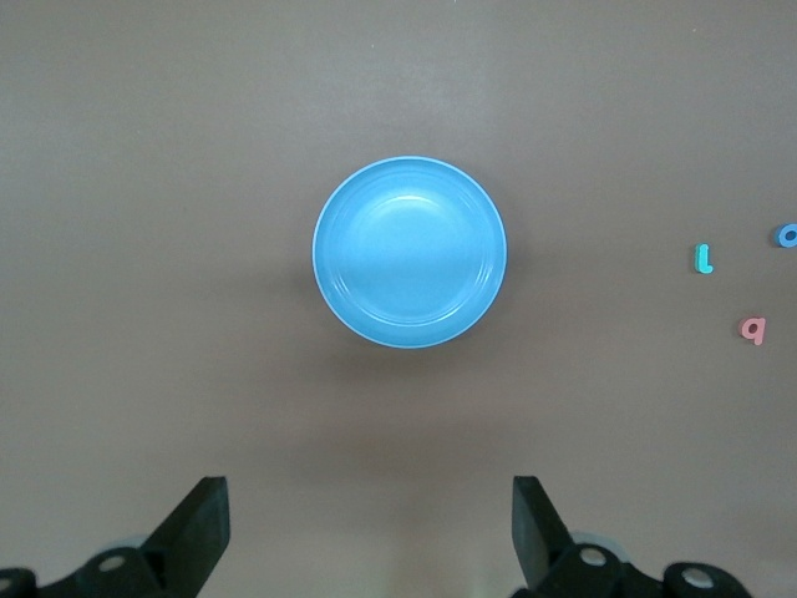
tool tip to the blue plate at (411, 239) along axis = 350 millimeters
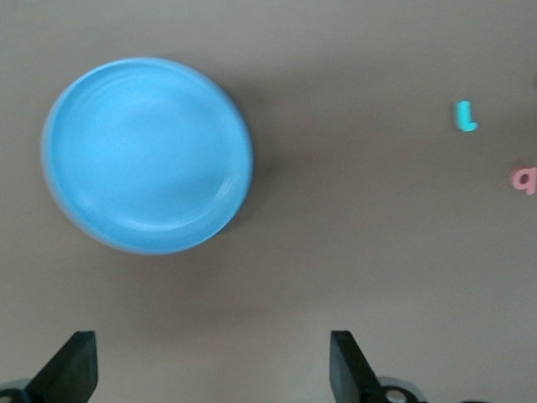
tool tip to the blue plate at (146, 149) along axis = 240 millimeters
